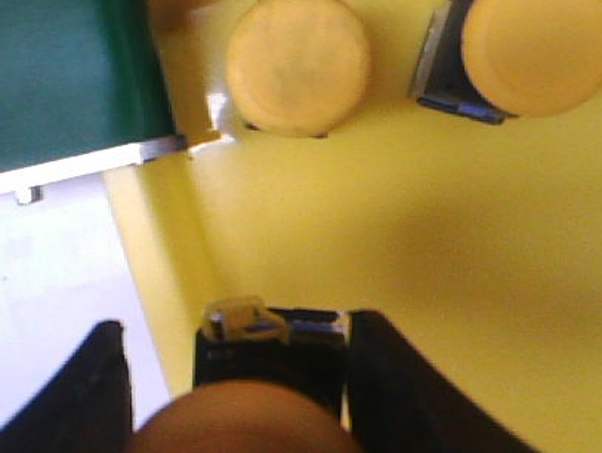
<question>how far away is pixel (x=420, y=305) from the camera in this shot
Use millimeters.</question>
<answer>270mm</answer>
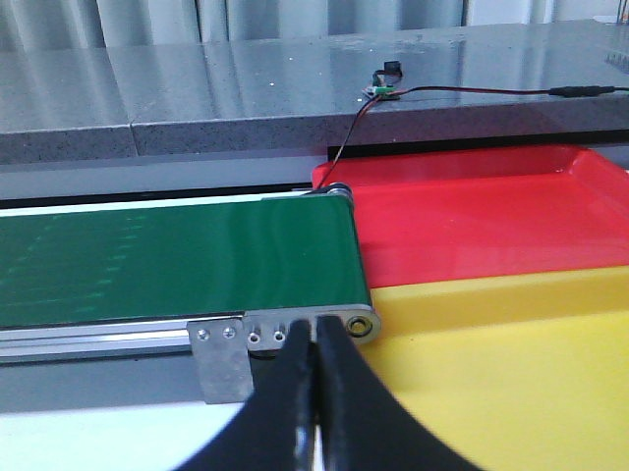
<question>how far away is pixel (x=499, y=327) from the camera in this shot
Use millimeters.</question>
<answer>360mm</answer>
